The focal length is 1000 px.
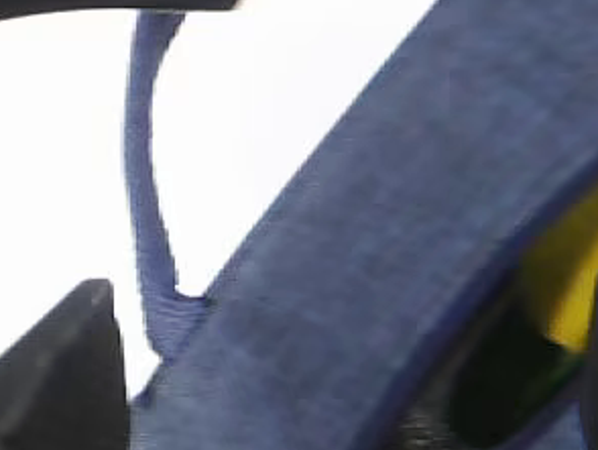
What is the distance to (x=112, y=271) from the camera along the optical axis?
517 millimetres

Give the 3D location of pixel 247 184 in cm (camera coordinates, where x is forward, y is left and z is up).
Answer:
(46.5, 2.4, 1.9)

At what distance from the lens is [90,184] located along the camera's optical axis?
1.738 ft

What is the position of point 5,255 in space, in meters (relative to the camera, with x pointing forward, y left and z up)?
(0.570, 0.162, -0.016)

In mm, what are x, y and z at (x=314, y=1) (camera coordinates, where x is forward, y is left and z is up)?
(445, -7, 101)

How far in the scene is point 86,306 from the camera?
4.26 inches

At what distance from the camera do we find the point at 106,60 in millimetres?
525

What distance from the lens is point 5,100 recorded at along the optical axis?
0.575 metres

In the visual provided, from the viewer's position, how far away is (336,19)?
17.19 inches

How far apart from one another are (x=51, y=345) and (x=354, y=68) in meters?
0.343

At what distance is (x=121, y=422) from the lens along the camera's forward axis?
0.119 meters

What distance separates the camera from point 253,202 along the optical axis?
1.519 ft

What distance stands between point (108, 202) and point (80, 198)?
0.022 metres

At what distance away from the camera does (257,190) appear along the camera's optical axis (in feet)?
1.513
